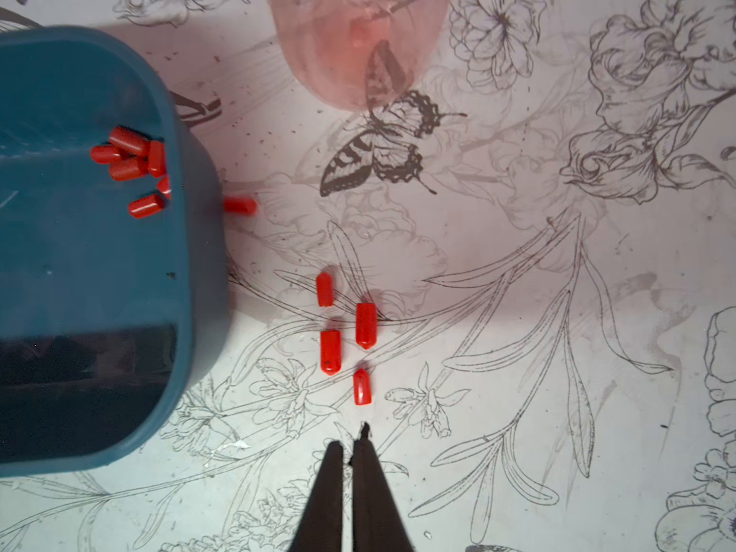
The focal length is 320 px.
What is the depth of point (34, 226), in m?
0.193
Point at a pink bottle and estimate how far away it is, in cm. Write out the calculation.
Position in the image: (351, 44)
Opposite edges: (284, 55), (430, 55)
Size in the image = 430 - 284 = 146 px
Actual size ≈ 8.6 cm
Depth = focal length * actual size / size in the image = 320 * 8.6 / 146 = 18.8 cm
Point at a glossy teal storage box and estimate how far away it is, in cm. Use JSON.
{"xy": [64, 302], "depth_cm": 19.0}
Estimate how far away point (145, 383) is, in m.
0.184
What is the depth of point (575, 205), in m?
0.179
